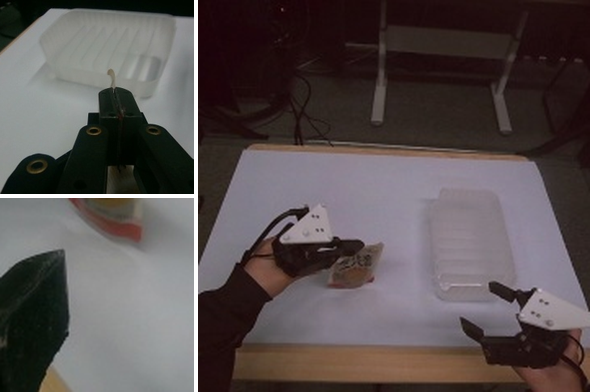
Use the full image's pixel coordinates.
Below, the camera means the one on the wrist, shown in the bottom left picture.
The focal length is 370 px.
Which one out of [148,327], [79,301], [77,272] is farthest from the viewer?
[77,272]

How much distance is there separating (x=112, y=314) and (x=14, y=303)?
9.27 inches

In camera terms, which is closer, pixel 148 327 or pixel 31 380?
pixel 31 380

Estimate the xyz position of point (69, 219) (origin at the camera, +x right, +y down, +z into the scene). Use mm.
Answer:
(-27, -79, 394)

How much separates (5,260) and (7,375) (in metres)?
0.303

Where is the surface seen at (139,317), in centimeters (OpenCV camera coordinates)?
(3.5, 1.8, 30.1)

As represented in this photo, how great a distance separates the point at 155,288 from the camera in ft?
1.045

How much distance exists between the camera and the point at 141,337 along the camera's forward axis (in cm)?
28.8

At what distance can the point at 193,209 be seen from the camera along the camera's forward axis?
0.385 meters

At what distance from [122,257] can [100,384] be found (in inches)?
4.98

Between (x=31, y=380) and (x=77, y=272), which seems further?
(x=77, y=272)

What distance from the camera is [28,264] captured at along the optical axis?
0.298 feet

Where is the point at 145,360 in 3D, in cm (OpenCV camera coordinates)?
(3.6, 4.7, 27.5)

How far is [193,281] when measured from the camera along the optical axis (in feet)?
1.043

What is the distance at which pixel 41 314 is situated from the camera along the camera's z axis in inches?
3.33

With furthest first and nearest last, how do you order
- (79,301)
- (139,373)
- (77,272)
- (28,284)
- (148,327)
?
(77,272) → (79,301) → (148,327) → (139,373) → (28,284)

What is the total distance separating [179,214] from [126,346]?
169mm

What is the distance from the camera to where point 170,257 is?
34.0cm

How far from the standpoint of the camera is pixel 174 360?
27.1cm

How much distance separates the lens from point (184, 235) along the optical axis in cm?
36.0

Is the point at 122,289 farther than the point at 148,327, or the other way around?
the point at 122,289

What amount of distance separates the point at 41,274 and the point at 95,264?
26.3 cm

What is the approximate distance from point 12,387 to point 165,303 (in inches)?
9.62
